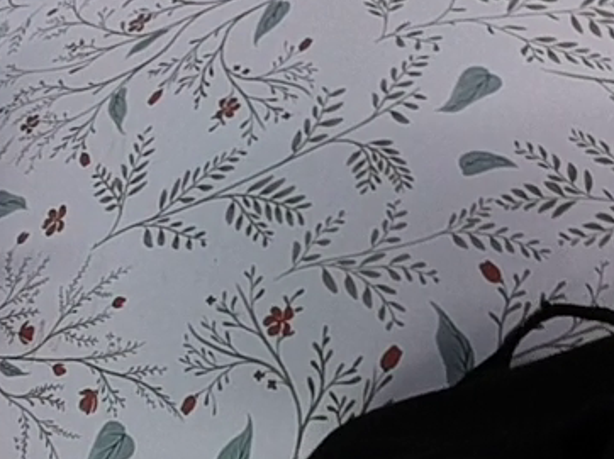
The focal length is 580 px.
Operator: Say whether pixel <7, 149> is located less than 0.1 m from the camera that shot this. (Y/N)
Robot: N
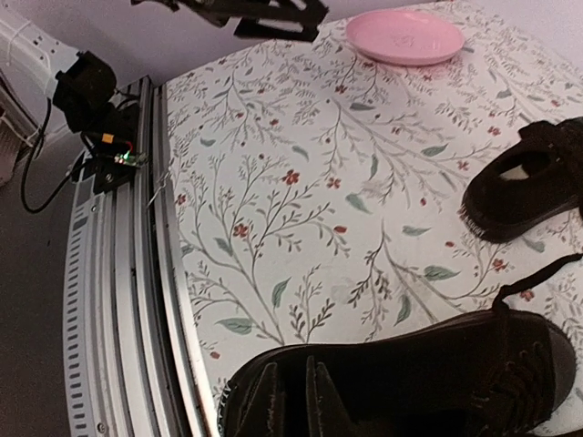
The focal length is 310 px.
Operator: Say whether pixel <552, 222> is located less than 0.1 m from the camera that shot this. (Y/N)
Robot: N
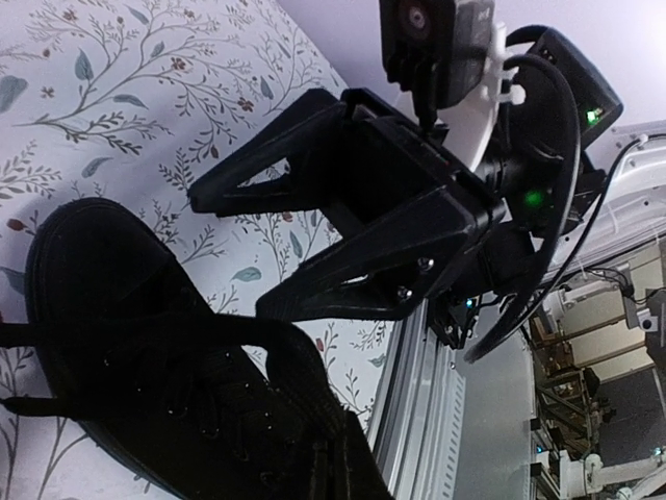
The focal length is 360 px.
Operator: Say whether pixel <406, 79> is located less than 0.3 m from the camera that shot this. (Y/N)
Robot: Y
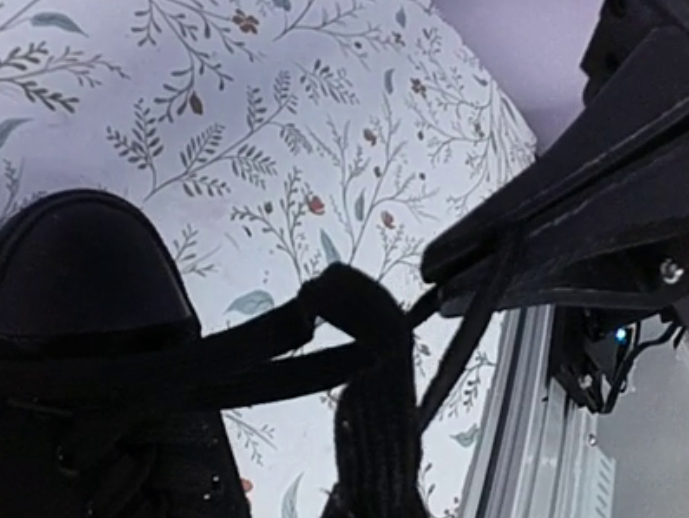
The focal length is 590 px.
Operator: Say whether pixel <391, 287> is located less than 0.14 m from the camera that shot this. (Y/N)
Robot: N
